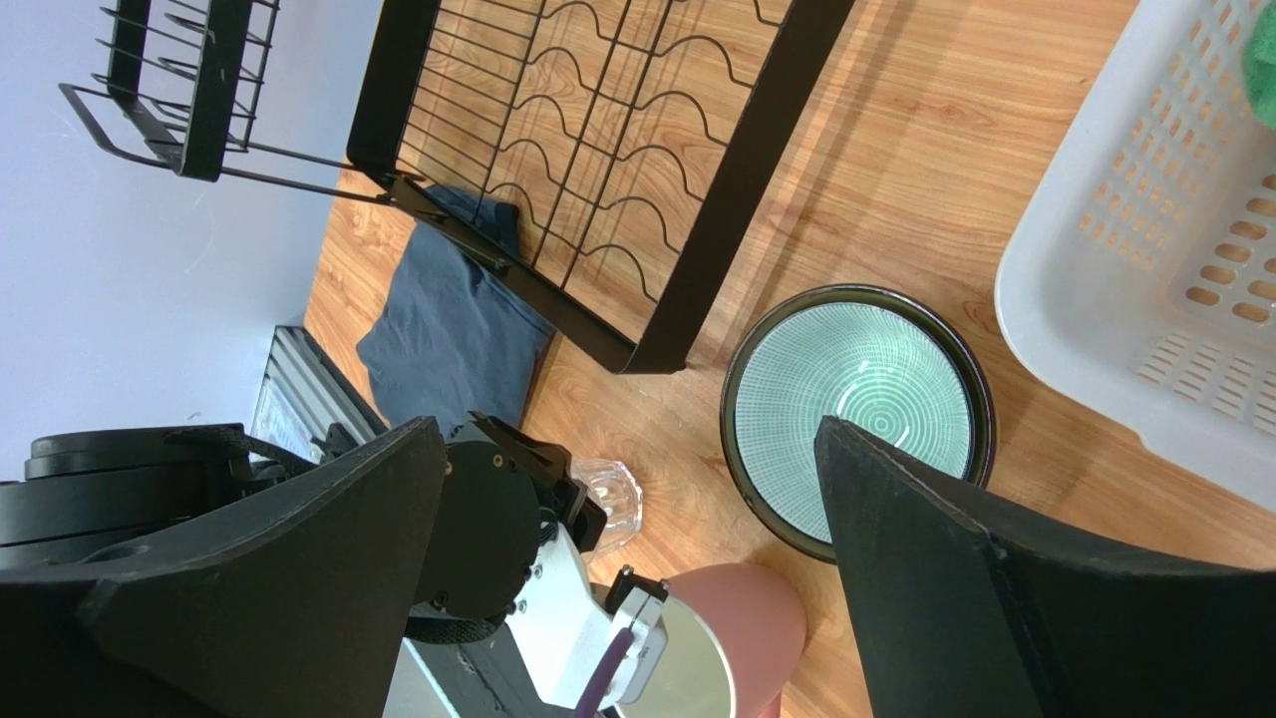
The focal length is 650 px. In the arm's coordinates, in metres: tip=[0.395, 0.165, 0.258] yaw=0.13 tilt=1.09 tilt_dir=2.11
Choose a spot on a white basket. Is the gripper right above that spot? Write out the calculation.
White basket: pixel (1136, 275)
Where the gripper would land: (889, 412)
Error right in the image: about 0.097 m
Error up in the image: about 0.053 m
Image right, in the arm's axes = (cos(yaw), sin(yaw)) = (cos(0.13), sin(0.13)) = (0.992, 0.130)
Image up, in the arm's axes = (-sin(yaw), cos(yaw)) = (-0.130, 0.992)
Move = error right * image right + error up * image up = 0.097 * (0.992, 0.130) + 0.053 * (-0.130, 0.992) = (0.089, 0.065) m
Goal = tip + move = (0.395, 0.165) + (0.089, 0.065) = (0.484, 0.230) m
Distance to move = sqrt(0.089^2 + 0.065^2) = 0.110 m
Lined up (within 0.02 m)? 0.110 >= 0.02, so no
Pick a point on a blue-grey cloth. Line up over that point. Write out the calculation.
Blue-grey cloth: pixel (454, 342)
Where the gripper would land: (889, 412)
Error right in the image: about -0.349 m
Error up in the image: about 0.057 m
Image right, in the arm's axes = (cos(yaw), sin(yaw)) = (cos(0.13), sin(0.13)) = (0.992, 0.130)
Image up, in the arm's axes = (-sin(yaw), cos(yaw)) = (-0.130, 0.992)
Move = error right * image right + error up * image up = -0.349 * (0.992, 0.130) + 0.057 * (-0.130, 0.992) = (-0.354, 0.011) m
Goal = tip + move = (0.395, 0.165) + (-0.354, 0.011) = (0.041, 0.176) m
Distance to move = sqrt((-0.354)^2 + 0.011^2) = 0.354 m
Lined up already (within 0.02 m)? 0.354 >= 0.02, so no
